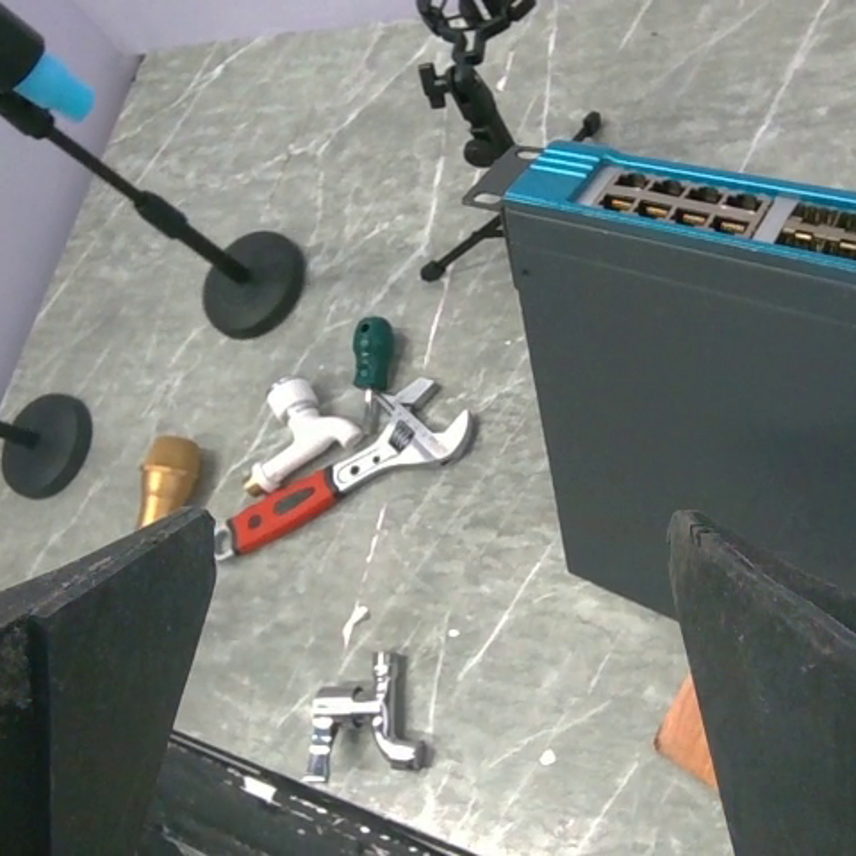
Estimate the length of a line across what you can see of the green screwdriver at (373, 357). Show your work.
Real span ≈ 9.6 cm
Endpoints: (373, 316), (373, 432)
Span in pixels = 432 - 316 = 116 px
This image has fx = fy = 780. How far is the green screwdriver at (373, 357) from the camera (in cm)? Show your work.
Depth = focal length * real span / span in pixels = 780 * 9.6 / 116 = 64.6 cm
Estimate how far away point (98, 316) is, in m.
0.823
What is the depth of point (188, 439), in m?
0.678
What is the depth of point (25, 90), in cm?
46.6
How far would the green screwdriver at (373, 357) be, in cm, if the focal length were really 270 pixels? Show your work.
Depth = focal length * real span / span in pixels = 270 * 9.6 / 116 = 22.3 cm
